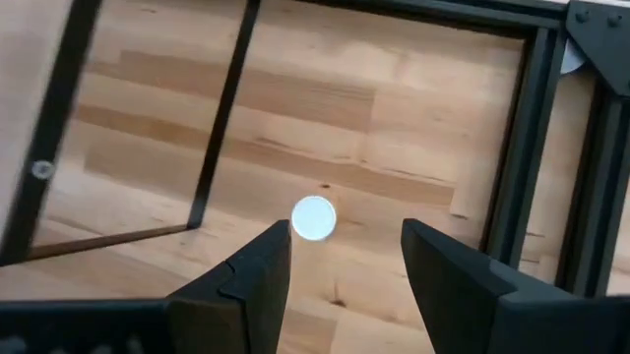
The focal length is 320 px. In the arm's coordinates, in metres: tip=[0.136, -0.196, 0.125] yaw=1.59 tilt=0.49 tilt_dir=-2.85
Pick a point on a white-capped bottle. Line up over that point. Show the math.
White-capped bottle: pixel (314, 216)
Where the gripper would land: (361, 221)
Offset right in the picture ≈ -0.026 m
Offset up in the picture ≈ 0.003 m
Picture right, in the arm's axes = (cos(yaw), sin(yaw)) = (cos(1.59), sin(1.59)) = (-0.019, 1.000)
Picture up, in the arm's axes = (-sin(yaw), cos(yaw)) = (-1.000, -0.019)
Move = offset right · picture right + offset up · picture up = -0.026 · (-0.019, 1.000) + 0.003 · (-1.000, -0.019) = (-0.003, -0.026) m
New position = tip + move = (0.136, -0.196) + (-0.003, -0.026) = (0.133, -0.222) m
Length of the move = √((-0.003)² + (-0.026)²) = 0.026 m
Already lined up (within 0.02 m)? 0.026 ≥ 0.02, so no
